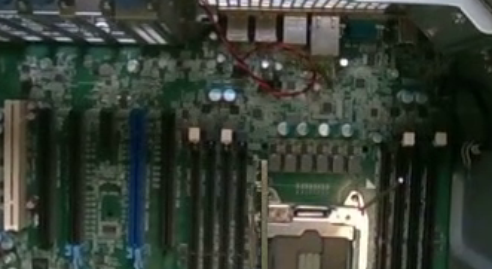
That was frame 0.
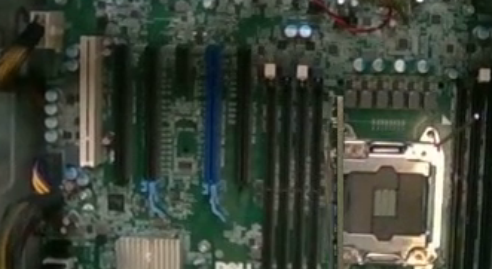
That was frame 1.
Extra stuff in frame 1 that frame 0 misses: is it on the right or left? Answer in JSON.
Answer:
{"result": "left"}
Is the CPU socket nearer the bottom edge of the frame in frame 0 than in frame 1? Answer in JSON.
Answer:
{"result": "yes"}
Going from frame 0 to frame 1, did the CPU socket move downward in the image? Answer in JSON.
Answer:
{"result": "no"}
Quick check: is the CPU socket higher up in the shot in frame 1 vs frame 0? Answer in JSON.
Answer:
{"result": "yes"}
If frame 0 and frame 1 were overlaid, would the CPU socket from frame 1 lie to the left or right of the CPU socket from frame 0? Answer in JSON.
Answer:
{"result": "right"}
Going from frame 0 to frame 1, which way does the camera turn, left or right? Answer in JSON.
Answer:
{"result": "left"}
